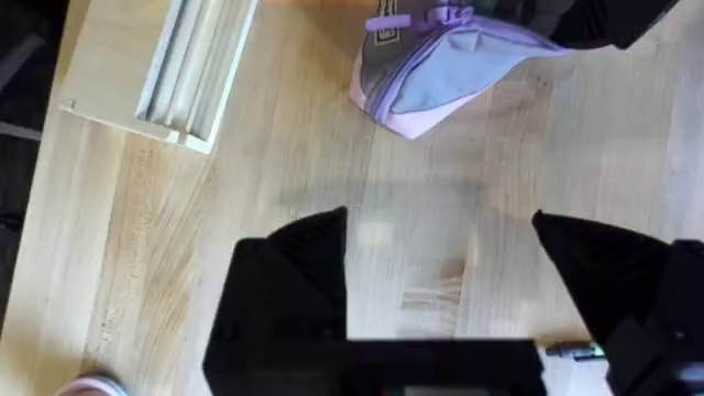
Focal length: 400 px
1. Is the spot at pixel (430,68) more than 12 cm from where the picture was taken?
yes
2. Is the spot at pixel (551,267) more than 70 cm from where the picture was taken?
no
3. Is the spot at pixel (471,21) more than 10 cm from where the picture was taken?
yes
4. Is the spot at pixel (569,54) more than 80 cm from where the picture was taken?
no
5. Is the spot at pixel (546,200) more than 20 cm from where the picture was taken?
yes
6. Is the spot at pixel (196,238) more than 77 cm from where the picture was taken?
no
